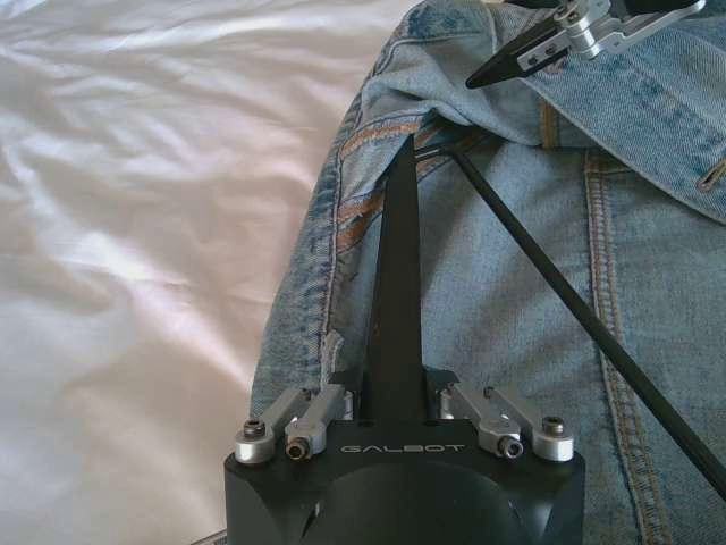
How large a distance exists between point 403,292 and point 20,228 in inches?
14.64

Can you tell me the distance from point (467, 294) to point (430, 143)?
11.9cm

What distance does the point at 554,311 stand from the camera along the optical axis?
0.827 feet

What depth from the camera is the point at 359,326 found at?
0.251 meters

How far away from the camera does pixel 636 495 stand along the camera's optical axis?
0.191m

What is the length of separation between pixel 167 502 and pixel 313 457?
0.166 m

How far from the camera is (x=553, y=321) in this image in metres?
0.248

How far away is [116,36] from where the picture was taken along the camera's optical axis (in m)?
0.626

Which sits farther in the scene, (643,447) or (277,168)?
(277,168)

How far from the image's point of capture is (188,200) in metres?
0.379

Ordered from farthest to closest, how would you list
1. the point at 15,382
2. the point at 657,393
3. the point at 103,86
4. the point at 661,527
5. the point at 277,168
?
the point at 103,86
the point at 277,168
the point at 15,382
the point at 657,393
the point at 661,527

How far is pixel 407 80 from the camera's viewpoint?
28.7cm

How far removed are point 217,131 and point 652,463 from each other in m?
0.415

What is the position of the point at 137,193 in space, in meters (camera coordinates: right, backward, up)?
(-0.201, -0.393, 0.074)

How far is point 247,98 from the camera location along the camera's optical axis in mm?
443

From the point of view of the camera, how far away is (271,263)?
1.064ft

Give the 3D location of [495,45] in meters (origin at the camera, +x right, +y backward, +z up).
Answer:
(0.081, -0.280, 0.146)

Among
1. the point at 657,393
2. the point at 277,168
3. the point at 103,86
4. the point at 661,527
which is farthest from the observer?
the point at 103,86

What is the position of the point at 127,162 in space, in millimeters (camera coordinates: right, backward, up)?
(-226, -421, 109)

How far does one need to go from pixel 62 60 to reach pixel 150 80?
220 millimetres

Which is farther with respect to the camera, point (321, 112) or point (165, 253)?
point (321, 112)

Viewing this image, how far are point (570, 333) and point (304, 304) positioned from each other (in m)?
0.146

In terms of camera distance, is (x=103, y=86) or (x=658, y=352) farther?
(x=103, y=86)
